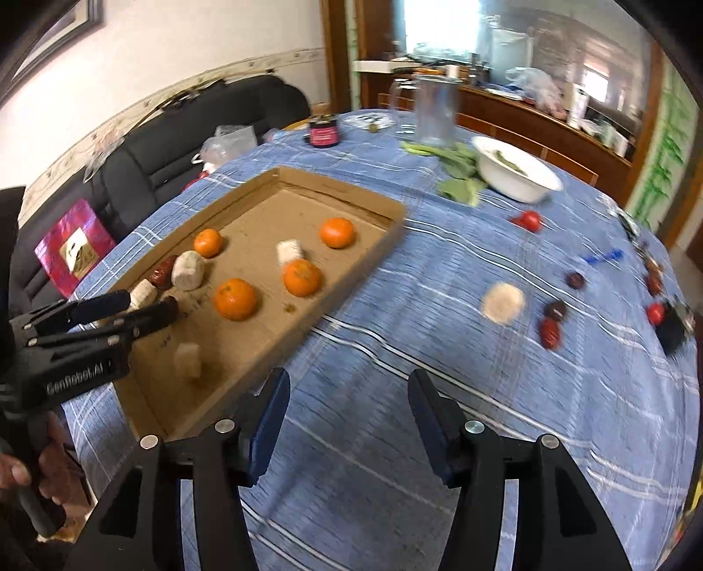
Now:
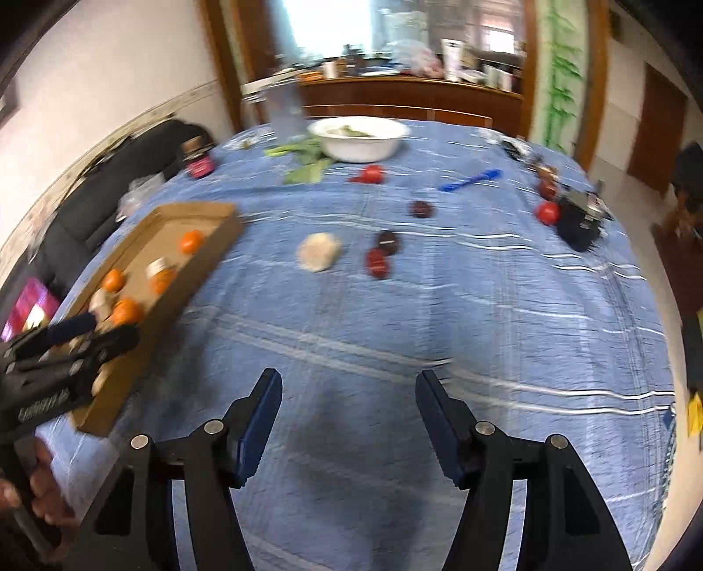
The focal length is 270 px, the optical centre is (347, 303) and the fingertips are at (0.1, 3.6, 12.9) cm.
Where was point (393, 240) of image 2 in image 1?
[563, 312]
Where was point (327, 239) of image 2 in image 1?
[517, 295]
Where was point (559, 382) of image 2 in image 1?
[637, 470]
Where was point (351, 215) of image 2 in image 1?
[516, 264]
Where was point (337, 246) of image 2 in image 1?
[521, 304]
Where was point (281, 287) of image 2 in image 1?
[459, 331]
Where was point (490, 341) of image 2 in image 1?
[609, 428]
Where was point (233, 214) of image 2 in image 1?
[400, 217]
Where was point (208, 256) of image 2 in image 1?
[368, 262]
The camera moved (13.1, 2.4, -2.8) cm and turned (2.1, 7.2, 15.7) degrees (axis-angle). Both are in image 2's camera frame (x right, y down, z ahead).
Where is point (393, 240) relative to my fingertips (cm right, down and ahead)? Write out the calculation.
Same point in image 1: (563, 312)
Lens distortion: too large to triangulate
Depth by eye ≈ 24.5 cm
Right of the camera ≈ 4.3 cm
Down from the camera ≈ -5.8 cm
Offset = (right, down, depth) − fingertips = (4.3, -5.8, 24.5) − (0.1, 3.6, 12.9) = (4.2, -9.4, 11.6) cm
Between the fingers? no
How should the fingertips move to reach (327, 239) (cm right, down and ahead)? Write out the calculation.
Same point in image 1: (517, 295)
Lens distortion: too large to triangulate
Depth by eye ≈ 23.9 cm
Right of the camera = (x − centre x) × depth / focal length = (327 − 347) × 23.9 / 270 = -1.8 cm
Down from the camera = (y − centre y) × depth / focal length = (239 − 303) × 23.9 / 270 = -5.7 cm
Offset = (right, down, depth) − fingertips = (-1.8, -5.7, 23.9) − (0.1, 3.6, 12.9) = (-1.9, -9.3, 11.0) cm
Between the fingers? no
